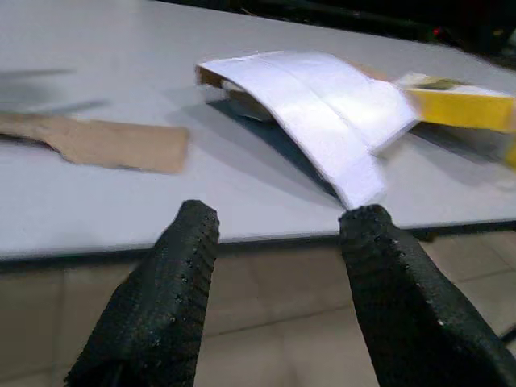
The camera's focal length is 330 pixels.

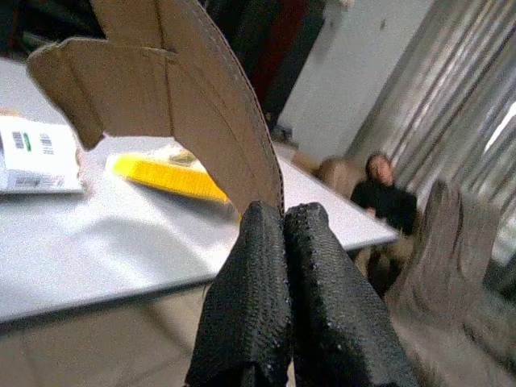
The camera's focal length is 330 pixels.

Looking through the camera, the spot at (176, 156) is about 43.2 centimeters away.
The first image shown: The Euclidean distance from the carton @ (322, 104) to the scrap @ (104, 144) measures 16.0 centimeters.
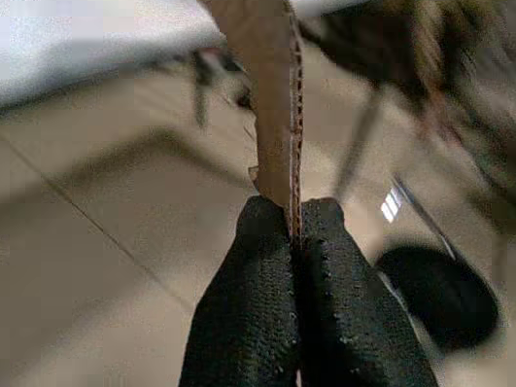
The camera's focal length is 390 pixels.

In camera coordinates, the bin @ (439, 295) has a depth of 84.5 centimeters.
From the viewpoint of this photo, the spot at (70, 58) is 25.5 centimeters away.
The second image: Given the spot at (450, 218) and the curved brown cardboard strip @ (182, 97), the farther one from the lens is the spot at (450, 218).
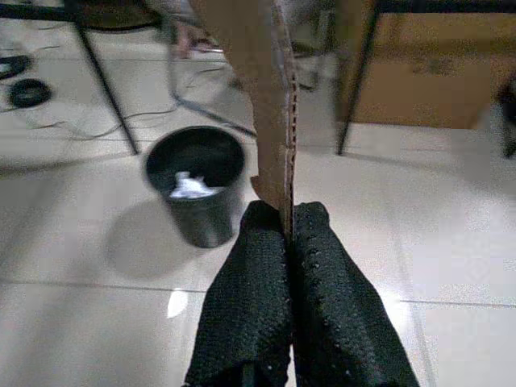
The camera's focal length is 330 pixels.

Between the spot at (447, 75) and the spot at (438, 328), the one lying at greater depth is the spot at (447, 75).
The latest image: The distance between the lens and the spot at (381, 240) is 90.2 centimeters.
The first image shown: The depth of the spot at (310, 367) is 82.8 centimeters.
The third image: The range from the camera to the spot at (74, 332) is 84.9 centimeters.
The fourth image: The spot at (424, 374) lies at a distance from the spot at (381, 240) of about 32.5 centimeters.
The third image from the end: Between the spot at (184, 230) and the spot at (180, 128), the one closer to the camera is the spot at (180, 128).
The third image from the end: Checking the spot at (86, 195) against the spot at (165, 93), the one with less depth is the spot at (165, 93).
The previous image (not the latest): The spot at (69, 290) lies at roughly 89.2 centimeters from the camera.
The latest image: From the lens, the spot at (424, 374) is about 71.2 centimeters away.
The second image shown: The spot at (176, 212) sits 39.5 centimeters from the camera.
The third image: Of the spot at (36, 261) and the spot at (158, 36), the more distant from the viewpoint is the spot at (36, 261).
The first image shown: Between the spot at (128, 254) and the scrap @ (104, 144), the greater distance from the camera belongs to the scrap @ (104, 144).
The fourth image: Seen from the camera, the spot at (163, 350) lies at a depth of 75.0 centimeters.
